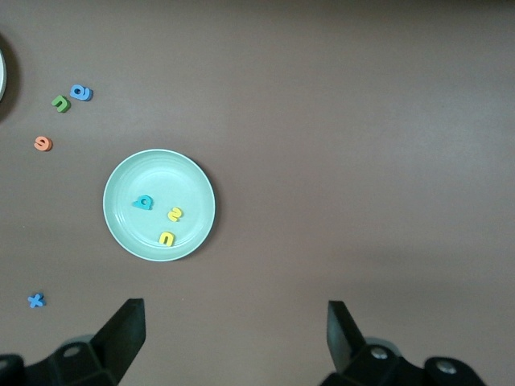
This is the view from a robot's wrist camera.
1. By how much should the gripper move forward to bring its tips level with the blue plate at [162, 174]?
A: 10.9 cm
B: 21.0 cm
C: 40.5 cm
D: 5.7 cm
C: 40.5 cm
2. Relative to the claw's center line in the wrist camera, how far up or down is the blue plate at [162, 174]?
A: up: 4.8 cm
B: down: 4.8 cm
A: up: 4.8 cm
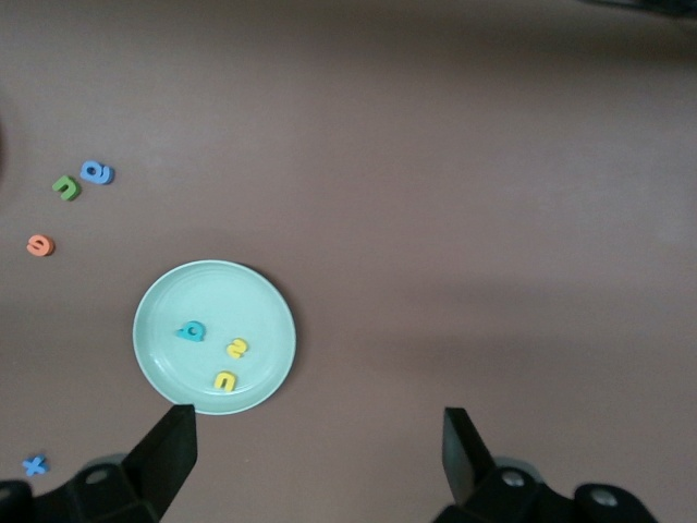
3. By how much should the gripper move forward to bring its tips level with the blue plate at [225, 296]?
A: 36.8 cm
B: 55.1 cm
A: 36.8 cm
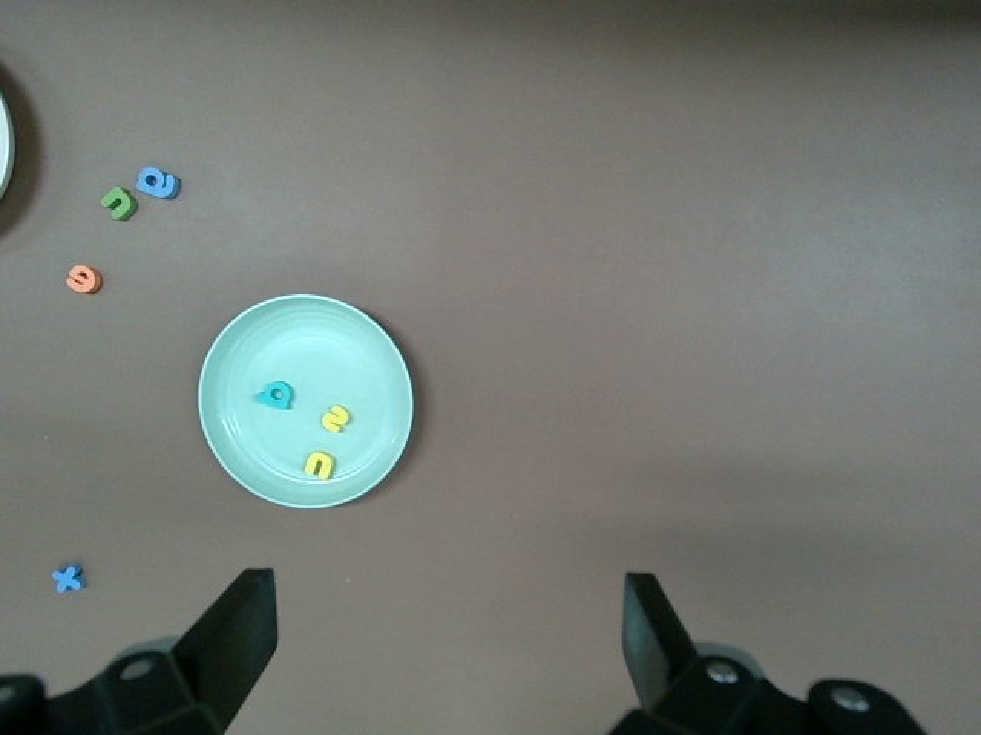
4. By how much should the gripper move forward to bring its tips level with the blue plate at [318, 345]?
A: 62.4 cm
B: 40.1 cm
B: 40.1 cm
